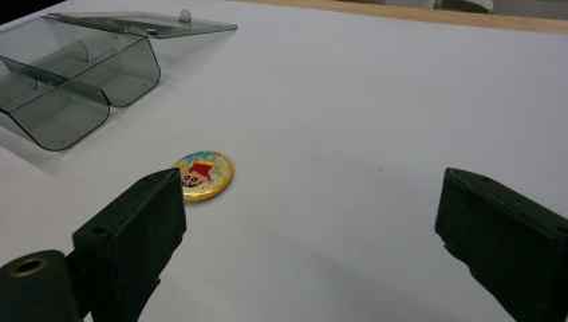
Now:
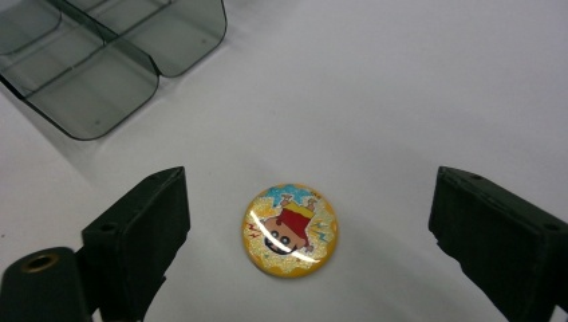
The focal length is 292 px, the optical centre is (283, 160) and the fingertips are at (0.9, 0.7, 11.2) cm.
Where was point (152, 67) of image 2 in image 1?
[103, 99]
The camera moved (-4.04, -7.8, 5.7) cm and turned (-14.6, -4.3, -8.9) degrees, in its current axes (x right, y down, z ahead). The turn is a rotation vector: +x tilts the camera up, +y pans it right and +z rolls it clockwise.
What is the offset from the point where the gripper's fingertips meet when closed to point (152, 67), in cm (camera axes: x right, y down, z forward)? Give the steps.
In image 1: (103, 99)
Lens distortion: small
Without the rotation = (103, 99) rotated by (14.6, 4.3, 8.9) degrees = (133, -8)
Disparity in y = -8 − 67 = -75 px
Pixels from centre = -8 − 160 = -168 px
Depth = (focal length × move down − pixels from centre × move ahead) ÷ disparity = (292 × (-7.8) − (-168) × 5.7) ÷ (-75) = (-2277.6 − (-957.6)) ÷ (-75) = -1320 ÷ (-75) = 17.6 cm
Right of the camera = (x − centre x) × depth ÷ focal length = (152 − 283) × 17.6 ÷ 292 = -7.9 cm
Down from the camera = (y − centre y) × depth ÷ focal length = (67 − 160) × 17.6 ÷ 292 = -5.6 cm
Offset = (right, down, depth) − fingertips = (-7.9, -5.6, 17.6) − (0.9, 0.7, 11.2) = (-8.8, -6.3, 6.4) cm
Between the fingers? no
